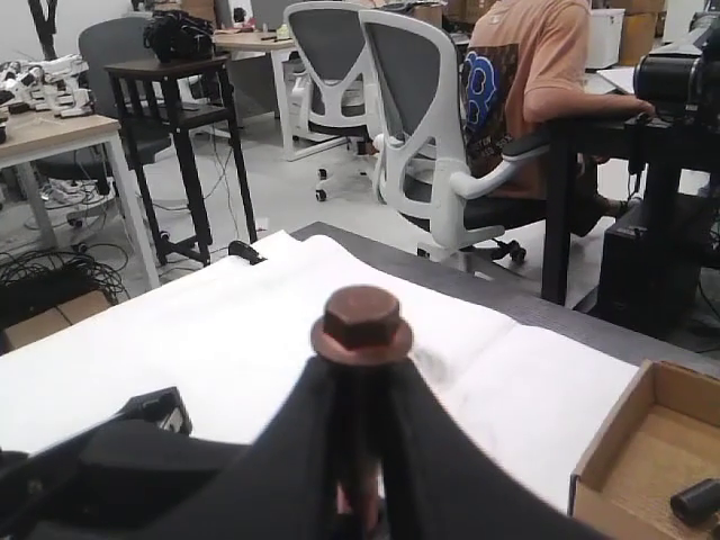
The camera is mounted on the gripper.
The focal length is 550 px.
(1) what depth is pixel (362, 498) at
Use feet. Digits only.
Solution: 0.4
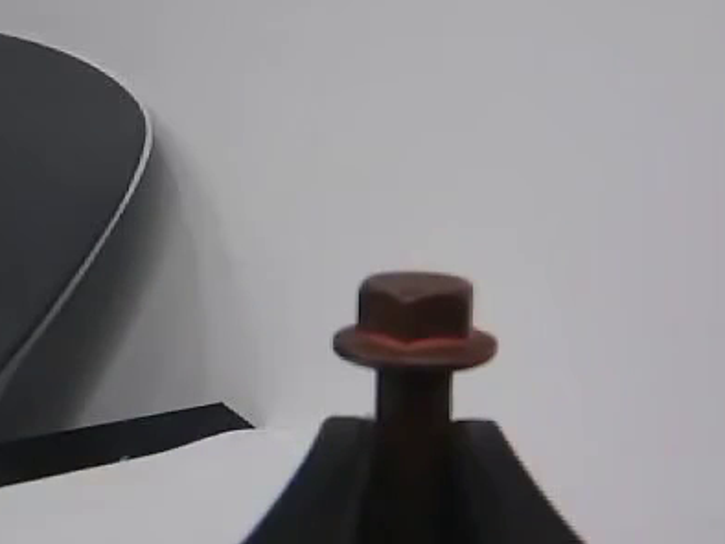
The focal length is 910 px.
(2) what depth is pixel (587, 138) at
Use feet. Digits only.
Solution: 2.2
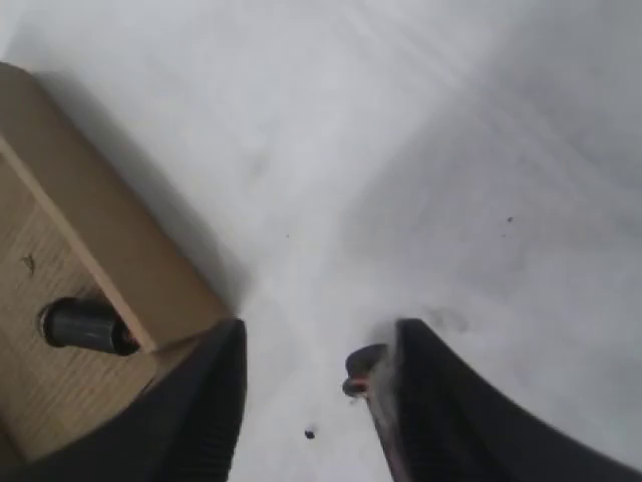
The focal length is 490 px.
(3) what depth is pixel (537, 444) at
Use feet. Digits only.
Solution: 0.2
